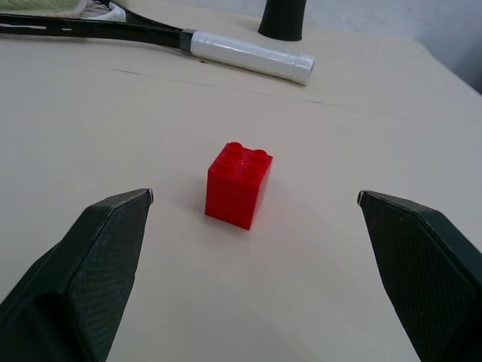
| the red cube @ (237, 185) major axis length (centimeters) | 4.5 |
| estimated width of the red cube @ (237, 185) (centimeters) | 3.1 |
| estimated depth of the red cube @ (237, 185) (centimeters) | 15.7 |
